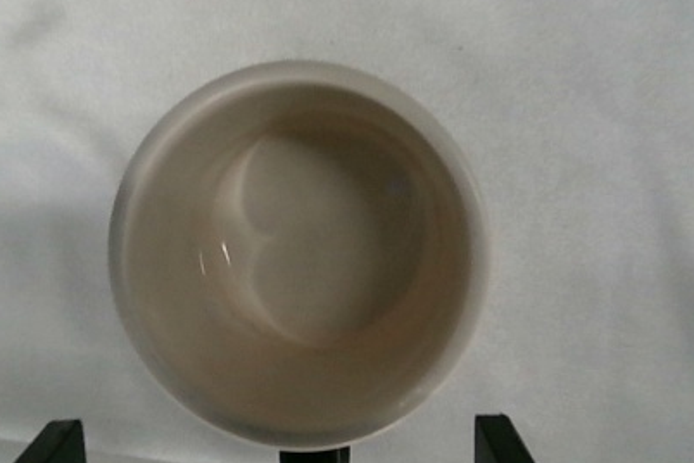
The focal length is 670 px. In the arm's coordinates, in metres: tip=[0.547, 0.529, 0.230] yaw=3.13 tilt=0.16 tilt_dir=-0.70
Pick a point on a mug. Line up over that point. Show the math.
Mug: at (297, 253)
Where the gripper would land: (326, 338)
Error right in the image ~ -0.010 m
Error up in the image ~ 0.033 m
Image right, in the arm's axes = (cos(yaw), sin(yaw)) = (cos(3.13), sin(3.13)) = (-1.000, 0.012)
Image up, in the arm's axes = (-sin(yaw), cos(yaw)) = (-0.012, -1.000)
Move = error right * image right + error up * image up = -0.010 * (-1.000, 0.012) + 0.033 * (-0.012, -1.000) = (0.010, -0.033) m
Target = tip + move = (0.547, 0.529) + (0.010, -0.033) = (0.557, 0.496) m
Distance to move = sqrt(0.010**2 + (-0.033)**2) = 0.034 m
Lined up to begin with (within 0.02 m)? 0.034 >= 0.02, so no
